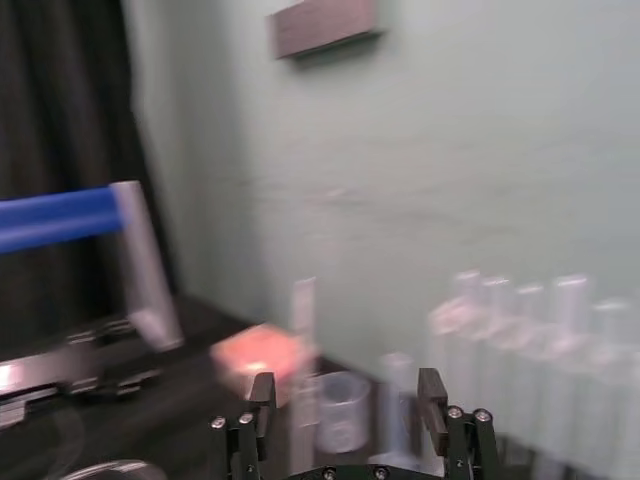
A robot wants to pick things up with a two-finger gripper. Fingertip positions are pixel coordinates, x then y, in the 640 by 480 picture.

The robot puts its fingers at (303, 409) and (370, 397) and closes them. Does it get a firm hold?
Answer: Yes

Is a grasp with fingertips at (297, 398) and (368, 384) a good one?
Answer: No

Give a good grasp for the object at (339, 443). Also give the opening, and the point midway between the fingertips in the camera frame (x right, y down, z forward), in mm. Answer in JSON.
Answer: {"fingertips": [[306, 418], [371, 401]], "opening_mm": 76, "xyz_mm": [17, 180, 431]}

